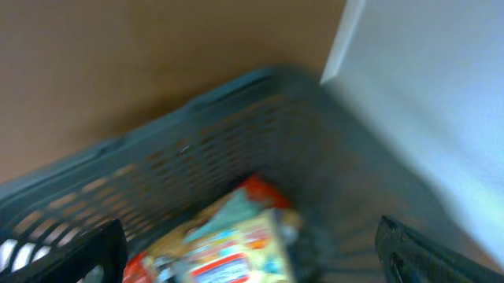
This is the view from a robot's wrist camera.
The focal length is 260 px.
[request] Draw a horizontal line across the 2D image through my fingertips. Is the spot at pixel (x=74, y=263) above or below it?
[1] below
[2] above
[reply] 1
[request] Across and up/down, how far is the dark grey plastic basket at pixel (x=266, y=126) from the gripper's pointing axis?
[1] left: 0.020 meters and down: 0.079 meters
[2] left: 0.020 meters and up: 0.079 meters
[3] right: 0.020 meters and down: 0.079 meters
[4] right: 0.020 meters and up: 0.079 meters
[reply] 3
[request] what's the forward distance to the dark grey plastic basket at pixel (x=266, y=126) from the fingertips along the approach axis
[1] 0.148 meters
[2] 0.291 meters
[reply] 2
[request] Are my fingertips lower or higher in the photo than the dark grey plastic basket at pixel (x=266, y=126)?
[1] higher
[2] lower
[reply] 2
